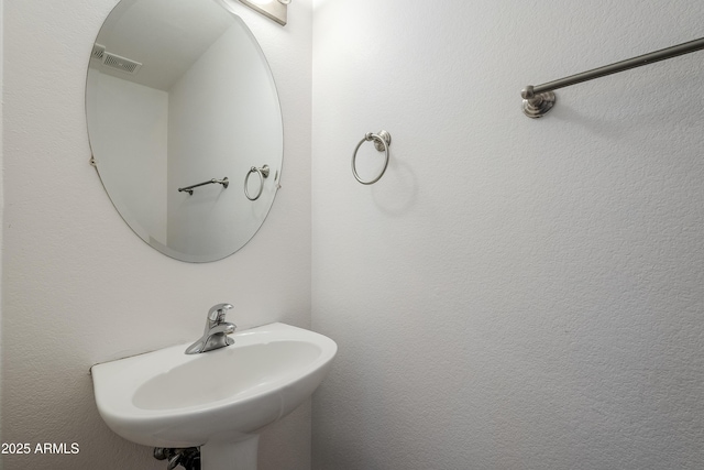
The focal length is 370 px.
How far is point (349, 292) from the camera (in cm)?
115.0
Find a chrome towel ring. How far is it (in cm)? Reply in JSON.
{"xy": [380, 146], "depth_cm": 105.1}
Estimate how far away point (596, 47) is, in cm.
73.0
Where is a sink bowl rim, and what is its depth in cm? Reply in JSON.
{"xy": [140, 373], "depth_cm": 81.0}
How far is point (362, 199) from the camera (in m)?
1.107
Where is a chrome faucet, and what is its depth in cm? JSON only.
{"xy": [215, 331], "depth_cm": 92.7}
